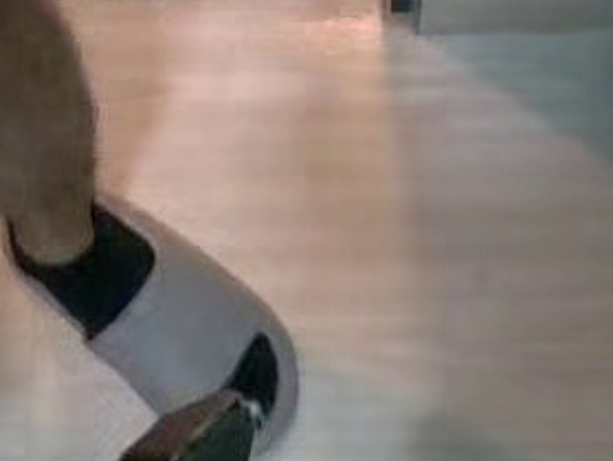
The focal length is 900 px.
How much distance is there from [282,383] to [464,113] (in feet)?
0.813

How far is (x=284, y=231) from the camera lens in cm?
66.8

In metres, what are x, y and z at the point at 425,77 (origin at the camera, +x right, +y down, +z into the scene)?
(0.093, -0.118, 0.698)

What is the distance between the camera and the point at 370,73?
702mm

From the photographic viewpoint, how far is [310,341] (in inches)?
25.49

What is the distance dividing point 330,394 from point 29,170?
0.940ft

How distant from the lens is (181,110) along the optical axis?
0.699 metres

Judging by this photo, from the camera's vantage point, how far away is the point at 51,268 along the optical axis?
56.6 centimetres

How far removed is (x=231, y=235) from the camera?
0.669m

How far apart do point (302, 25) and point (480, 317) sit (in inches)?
10.54

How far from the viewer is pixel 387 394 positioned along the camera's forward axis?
24.93 inches

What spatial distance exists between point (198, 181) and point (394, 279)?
161 mm

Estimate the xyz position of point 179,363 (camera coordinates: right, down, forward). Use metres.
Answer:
(-0.081, 0.087, 0.599)

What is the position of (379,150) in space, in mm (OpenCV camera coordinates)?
(56, -60, 682)

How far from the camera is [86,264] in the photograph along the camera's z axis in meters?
0.567

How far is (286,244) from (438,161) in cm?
13.0

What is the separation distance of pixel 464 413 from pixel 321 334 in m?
0.117

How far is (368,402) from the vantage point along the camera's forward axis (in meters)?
0.634
